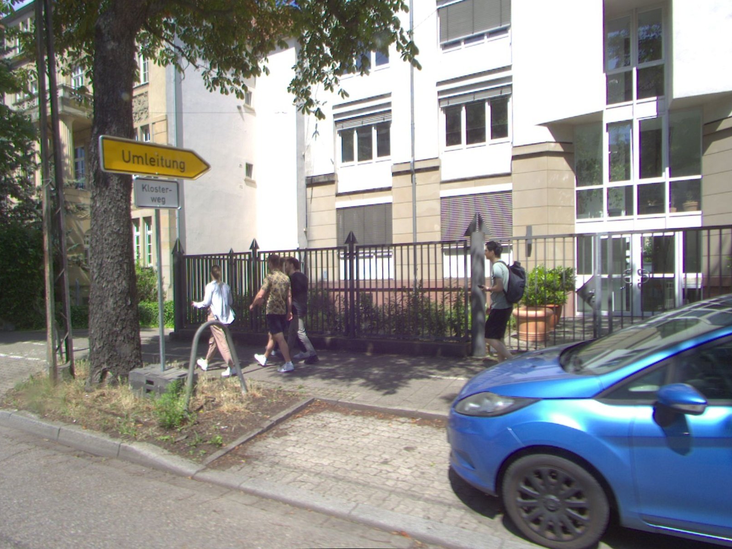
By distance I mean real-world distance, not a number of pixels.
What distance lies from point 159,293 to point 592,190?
57.1ft

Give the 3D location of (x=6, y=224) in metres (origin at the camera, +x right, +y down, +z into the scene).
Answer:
(-13.76, -1.85, 16.77)

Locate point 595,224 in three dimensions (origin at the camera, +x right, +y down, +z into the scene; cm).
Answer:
(638, -133, 1275)

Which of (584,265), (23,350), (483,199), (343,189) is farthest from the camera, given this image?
(343,189)

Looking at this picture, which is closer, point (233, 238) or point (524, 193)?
point (524, 193)

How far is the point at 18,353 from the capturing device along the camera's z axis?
968 cm

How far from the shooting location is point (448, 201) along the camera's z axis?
46.3ft

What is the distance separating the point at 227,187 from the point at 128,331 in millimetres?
18259

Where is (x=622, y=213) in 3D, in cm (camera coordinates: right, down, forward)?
(751, -171, 1345)

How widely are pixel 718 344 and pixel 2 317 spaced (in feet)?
67.9

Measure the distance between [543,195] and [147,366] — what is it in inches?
425

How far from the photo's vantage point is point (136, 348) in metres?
5.74

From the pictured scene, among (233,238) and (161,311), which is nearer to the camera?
(161,311)

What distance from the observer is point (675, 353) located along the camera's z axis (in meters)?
2.50

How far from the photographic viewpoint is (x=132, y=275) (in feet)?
18.5

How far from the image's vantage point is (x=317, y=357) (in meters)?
7.58

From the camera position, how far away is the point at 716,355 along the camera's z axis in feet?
8.33

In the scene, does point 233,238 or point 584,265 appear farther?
point 233,238

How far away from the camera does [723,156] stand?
36.9 ft

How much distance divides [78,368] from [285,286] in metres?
3.57

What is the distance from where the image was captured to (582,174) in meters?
13.6

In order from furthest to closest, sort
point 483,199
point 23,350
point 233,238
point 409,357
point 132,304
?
point 233,238, point 483,199, point 23,350, point 409,357, point 132,304

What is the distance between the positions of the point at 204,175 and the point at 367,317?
4365mm
